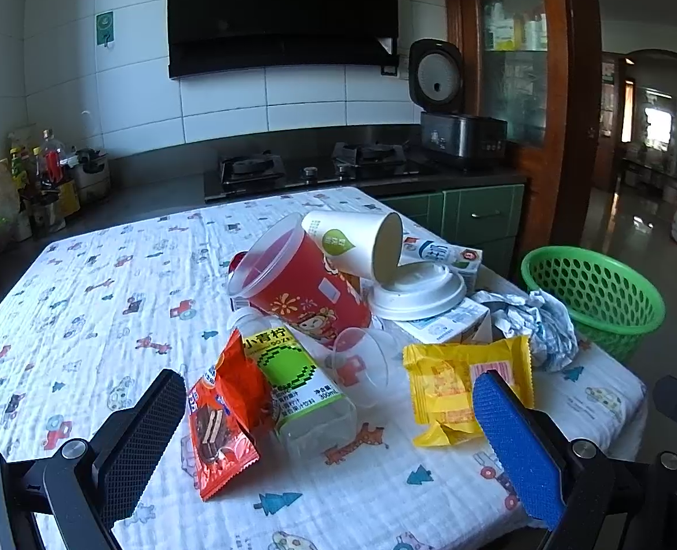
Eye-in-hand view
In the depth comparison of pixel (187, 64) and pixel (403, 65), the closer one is pixel (187, 64).
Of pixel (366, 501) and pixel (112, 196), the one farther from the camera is pixel (112, 196).
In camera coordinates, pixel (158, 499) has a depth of nineteen centimetres.
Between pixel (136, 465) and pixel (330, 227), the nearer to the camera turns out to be pixel (136, 465).
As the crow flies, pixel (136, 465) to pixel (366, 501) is eighteen centimetres.
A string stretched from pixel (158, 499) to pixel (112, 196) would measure one hundred fourteen centimetres.
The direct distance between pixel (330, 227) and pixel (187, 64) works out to one hundred twelve centimetres.
